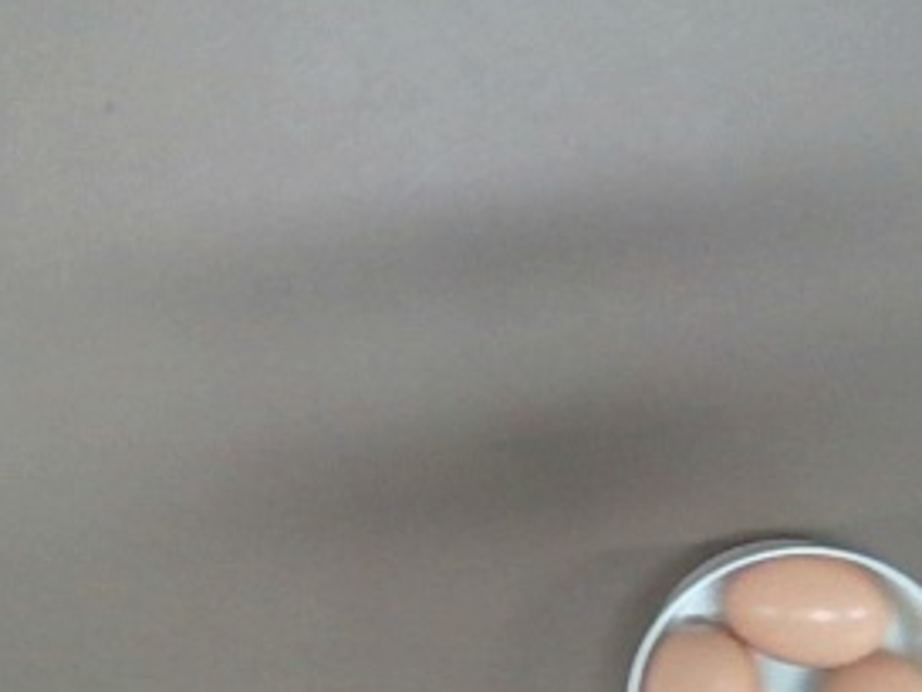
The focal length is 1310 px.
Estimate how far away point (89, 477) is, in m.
0.505
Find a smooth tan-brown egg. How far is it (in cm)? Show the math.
Pixel: (808, 612)
Opposite edges: (724, 610), (889, 610)
Apparent size = 889 - 724 = 165 px
True size ~ 5.7 cm
Distance from the camera = focal length * true size / apparent size = 1310 * 5.7 / 165 = 45.3 cm
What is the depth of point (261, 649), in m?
0.513
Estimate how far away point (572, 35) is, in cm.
46.6
